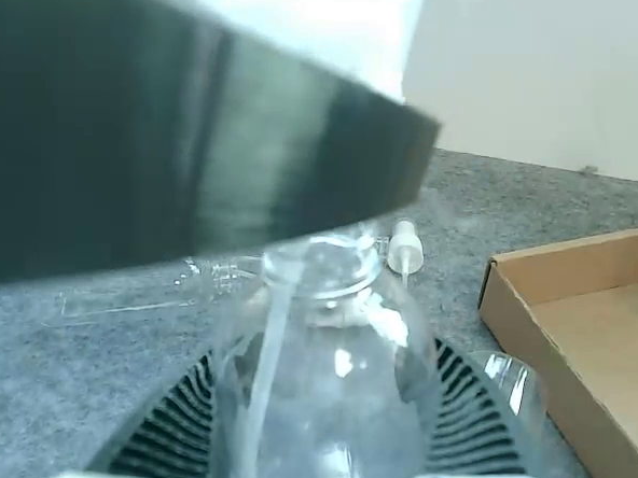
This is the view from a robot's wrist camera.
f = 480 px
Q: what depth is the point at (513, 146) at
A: Roughly 43.6 cm from the viewpoint.
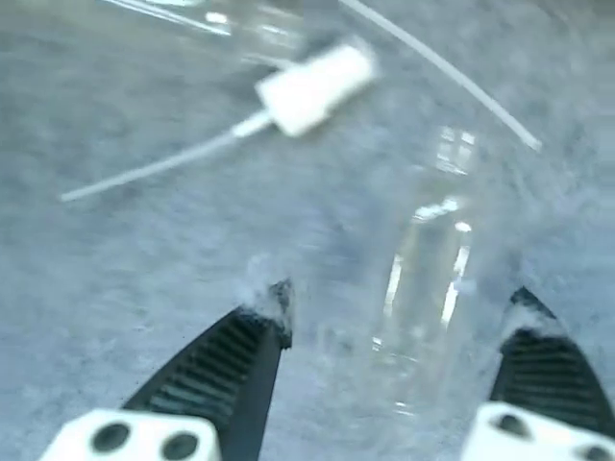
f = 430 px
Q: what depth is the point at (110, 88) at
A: Roughly 18.2 cm from the viewpoint.
